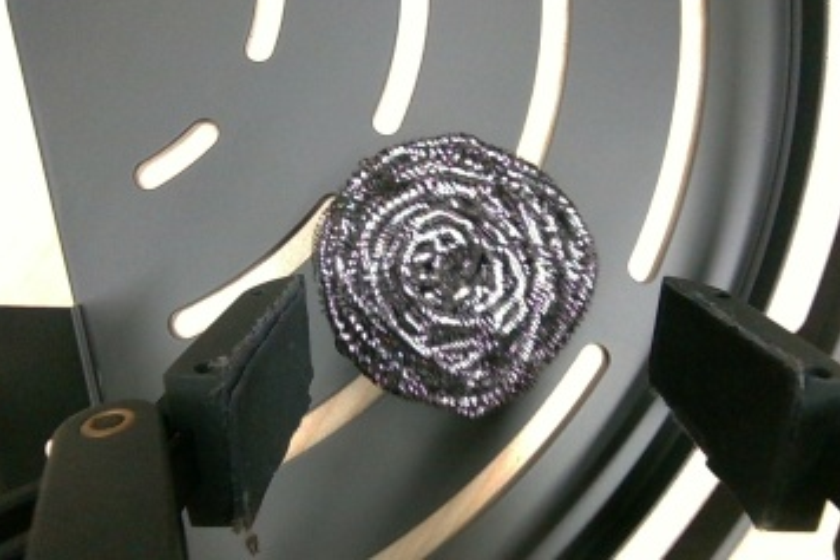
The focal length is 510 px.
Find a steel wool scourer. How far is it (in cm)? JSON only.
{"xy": [456, 270], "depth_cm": 9.9}
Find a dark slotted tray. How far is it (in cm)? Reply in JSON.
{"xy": [149, 88], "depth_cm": 14.1}
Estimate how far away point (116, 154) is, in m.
0.139
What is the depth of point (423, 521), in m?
0.135
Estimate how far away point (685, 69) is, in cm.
14.6
